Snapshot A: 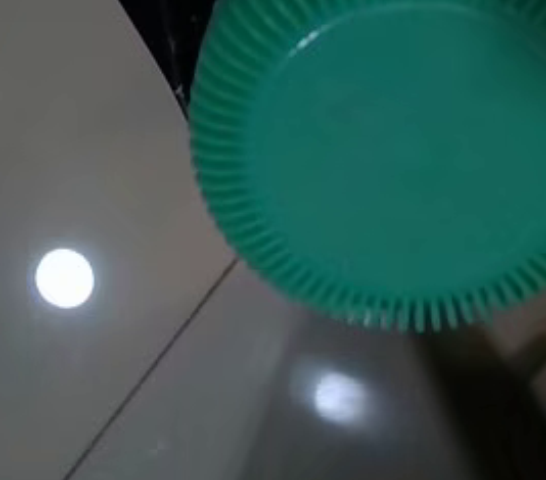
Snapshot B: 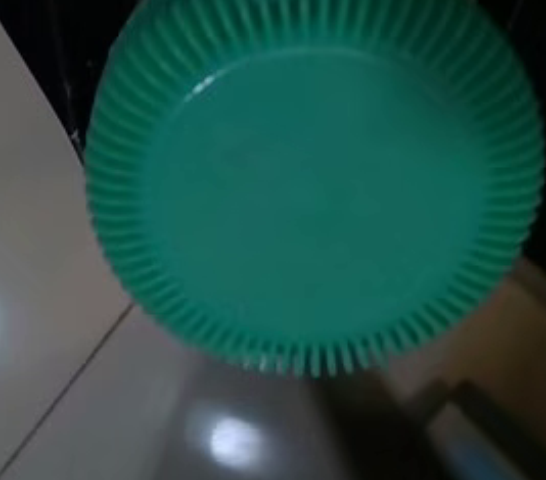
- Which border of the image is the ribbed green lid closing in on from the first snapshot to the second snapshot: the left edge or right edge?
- left edge
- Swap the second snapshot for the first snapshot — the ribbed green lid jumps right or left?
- right
